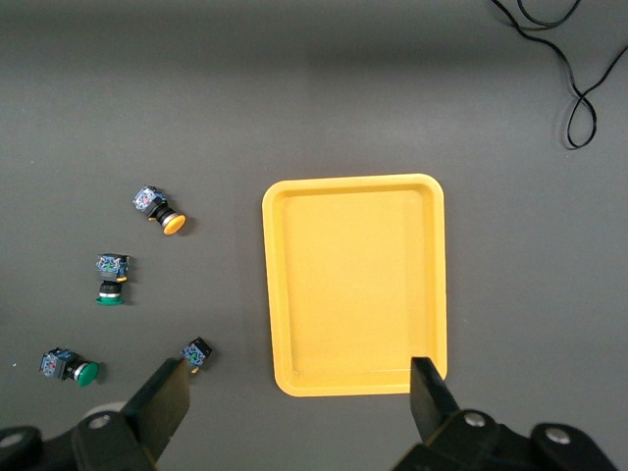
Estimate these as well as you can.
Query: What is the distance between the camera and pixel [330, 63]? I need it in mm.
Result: 567 mm
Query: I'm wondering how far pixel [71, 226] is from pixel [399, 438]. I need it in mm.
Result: 636 mm
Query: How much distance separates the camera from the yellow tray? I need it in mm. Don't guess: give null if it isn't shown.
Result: 595 mm
